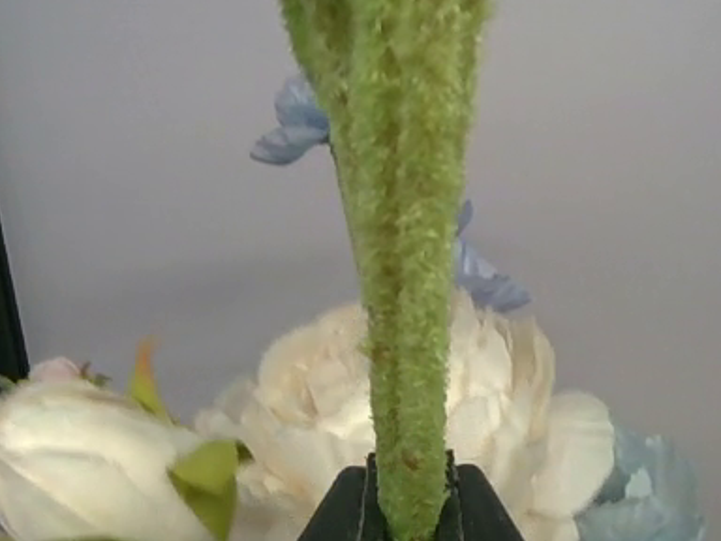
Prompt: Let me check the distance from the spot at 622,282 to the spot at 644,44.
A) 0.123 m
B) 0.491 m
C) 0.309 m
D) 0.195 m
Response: D) 0.195 m

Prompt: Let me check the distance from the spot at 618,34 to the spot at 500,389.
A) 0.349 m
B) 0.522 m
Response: B) 0.522 m

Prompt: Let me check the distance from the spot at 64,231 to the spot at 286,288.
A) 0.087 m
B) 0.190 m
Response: B) 0.190 m

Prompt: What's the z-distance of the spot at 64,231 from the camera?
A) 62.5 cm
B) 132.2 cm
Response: A) 62.5 cm

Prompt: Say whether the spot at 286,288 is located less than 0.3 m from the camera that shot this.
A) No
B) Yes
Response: A) No

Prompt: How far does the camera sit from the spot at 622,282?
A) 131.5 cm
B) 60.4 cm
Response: B) 60.4 cm

